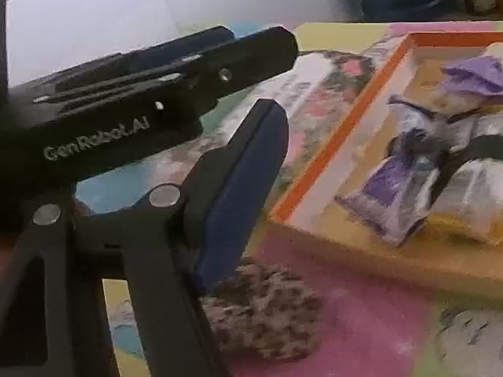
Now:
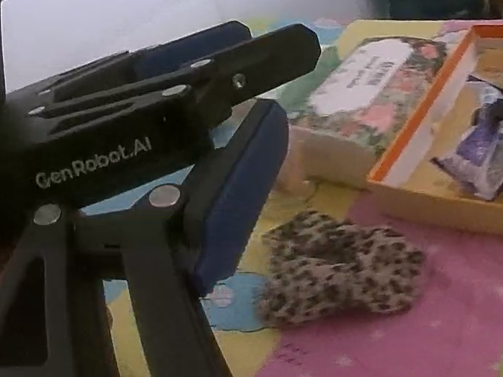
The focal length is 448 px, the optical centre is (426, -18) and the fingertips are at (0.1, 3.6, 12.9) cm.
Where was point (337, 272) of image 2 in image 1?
[229, 315]
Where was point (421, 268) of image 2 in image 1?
[320, 315]
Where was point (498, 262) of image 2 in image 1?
[402, 314]
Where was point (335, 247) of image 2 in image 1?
[234, 287]
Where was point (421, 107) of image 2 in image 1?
[337, 132]
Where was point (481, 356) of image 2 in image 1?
out of view
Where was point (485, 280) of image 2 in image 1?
[386, 333]
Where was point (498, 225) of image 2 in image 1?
[407, 273]
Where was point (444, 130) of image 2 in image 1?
[366, 156]
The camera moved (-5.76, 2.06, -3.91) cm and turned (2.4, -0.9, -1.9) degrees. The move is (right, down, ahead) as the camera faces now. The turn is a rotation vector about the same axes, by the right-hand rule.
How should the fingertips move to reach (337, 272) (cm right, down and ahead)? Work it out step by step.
Match in image 1: (229, 315)
Lens distortion: too large to triangulate
Estimated depth ~ 20.0 cm
Right of the camera ~ -4.8 cm
Down from the camera ~ 15.6 cm
Offset = (right, down, depth) - fingertips = (-4.8, 15.6, 20.0) - (0.1, 3.6, 12.9) = (-4.9, 12.0, 7.1) cm
Between the fingers? no
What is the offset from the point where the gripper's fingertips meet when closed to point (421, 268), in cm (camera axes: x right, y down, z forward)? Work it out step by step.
Match in image 1: (320, 315)
Lens distortion: too large to triangulate
Estimated depth ~ 22.6 cm
Right of the camera ~ -0.3 cm
Down from the camera ~ 17.0 cm
Offset = (right, down, depth) - fingertips = (-0.3, 17.0, 22.6) - (0.1, 3.6, 12.9) = (-0.4, 13.4, 9.7) cm
Between the fingers? no
